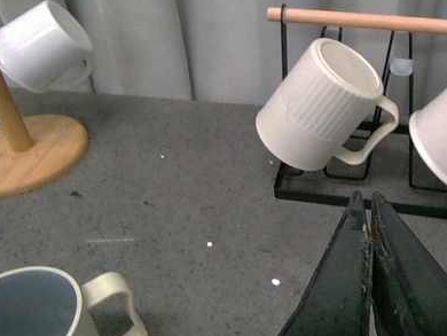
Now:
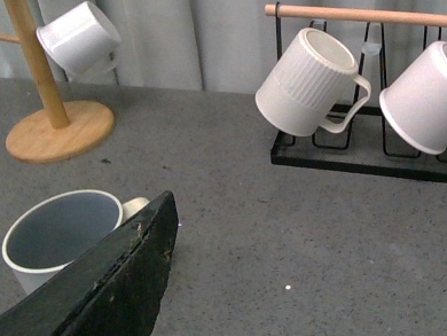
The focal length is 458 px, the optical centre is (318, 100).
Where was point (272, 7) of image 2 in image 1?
[276, 10]
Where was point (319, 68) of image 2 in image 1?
[337, 92]
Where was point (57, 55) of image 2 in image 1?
[10, 68]
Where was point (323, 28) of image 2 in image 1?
[338, 35]
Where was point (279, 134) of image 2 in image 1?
[283, 164]
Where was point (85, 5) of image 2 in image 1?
[44, 6]
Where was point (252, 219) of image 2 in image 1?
[253, 276]
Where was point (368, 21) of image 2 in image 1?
[394, 29]
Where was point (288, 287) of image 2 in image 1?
out of view
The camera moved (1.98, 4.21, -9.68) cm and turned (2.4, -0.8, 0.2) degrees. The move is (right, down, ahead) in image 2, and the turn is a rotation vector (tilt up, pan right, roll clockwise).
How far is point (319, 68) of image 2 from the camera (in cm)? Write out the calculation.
Same point in image 1: (337, 92)
Lens distortion: small
Without the rotation = (337, 92) rotated by (-2.4, 0.8, -0.2) degrees = (343, 111)
Shift in y = 111 − 68 = 43 px
Pixels from centre = 111 − 100 = 11 px
Depth = (focal length × move down − pixels from centre × move ahead) ÷ shift = (458 × 4.21 − 11 × (-9.68)) ÷ 43 = (1928.18 − (-106.48)) ÷ 43 = 2034.66 ÷ 43 = 47.3 cm
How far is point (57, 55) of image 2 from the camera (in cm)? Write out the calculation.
Same point in image 1: (10, 68)
Lens distortion: small
Without the rotation = (10, 68) rotated by (-2.4, 0.8, -0.2) degrees = (20, 88)
Shift in x = 20 − 57 = -37 px
Pixels from centre = 20 − 318 = -298 px
Depth = (focal length × move right − pixels from centre × move ahead) ÷ shift = (458 × 1.98 − (-298) × (-9.68)) ÷ (-37) = (906.84 − 2884.64) ÷ (-37) = -1977.8 ÷ (-37) = 53.5 cm
